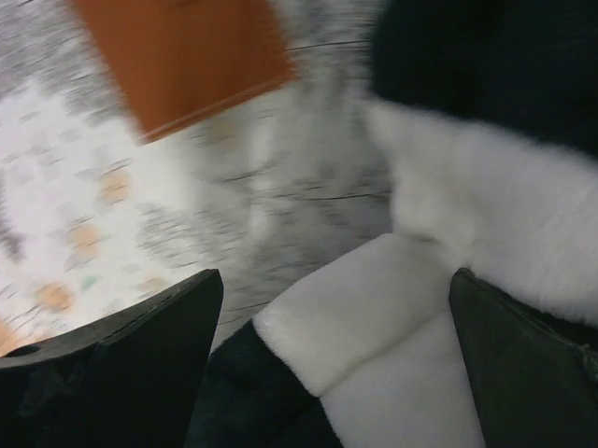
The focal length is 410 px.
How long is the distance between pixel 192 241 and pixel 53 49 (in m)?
0.103

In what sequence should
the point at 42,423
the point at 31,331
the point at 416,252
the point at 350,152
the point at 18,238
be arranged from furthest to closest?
the point at 31,331 > the point at 18,238 > the point at 350,152 > the point at 416,252 > the point at 42,423

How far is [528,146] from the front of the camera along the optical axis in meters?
0.094

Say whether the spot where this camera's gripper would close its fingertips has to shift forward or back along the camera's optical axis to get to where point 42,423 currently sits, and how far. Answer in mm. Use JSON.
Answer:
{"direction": "back", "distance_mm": 84}

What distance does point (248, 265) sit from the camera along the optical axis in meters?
0.211

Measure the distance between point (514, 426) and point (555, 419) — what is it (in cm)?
2.1

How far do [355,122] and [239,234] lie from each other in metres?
0.079

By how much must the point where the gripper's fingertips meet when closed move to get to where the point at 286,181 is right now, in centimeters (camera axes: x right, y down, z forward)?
(-1.9, -4.0, 4.5)

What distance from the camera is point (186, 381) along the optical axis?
12.0 centimetres

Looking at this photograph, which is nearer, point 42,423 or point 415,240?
point 42,423

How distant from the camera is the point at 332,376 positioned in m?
0.143

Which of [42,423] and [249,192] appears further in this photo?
[249,192]

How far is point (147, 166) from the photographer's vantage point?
7.86 inches

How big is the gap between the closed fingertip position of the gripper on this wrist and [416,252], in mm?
33

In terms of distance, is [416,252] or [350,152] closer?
[416,252]

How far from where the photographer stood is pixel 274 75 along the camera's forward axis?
0.159 meters

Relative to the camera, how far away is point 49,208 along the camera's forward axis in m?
0.213

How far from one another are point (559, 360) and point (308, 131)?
0.139 meters

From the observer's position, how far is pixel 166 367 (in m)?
0.106

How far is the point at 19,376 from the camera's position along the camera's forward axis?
0.198 ft

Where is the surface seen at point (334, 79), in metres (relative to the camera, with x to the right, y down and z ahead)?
(0.016, -0.063, 0.176)

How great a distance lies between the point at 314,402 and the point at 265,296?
81 mm

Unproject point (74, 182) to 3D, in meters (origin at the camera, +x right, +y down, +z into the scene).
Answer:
(-0.109, -0.020, 0.207)

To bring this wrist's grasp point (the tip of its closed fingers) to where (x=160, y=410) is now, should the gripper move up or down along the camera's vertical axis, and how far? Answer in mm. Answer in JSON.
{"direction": "down", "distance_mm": 26}

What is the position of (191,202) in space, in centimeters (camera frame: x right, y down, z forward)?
(-5.2, -1.1, 20.3)

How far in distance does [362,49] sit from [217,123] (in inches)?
2.84

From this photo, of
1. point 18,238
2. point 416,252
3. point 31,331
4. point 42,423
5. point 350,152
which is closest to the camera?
point 42,423
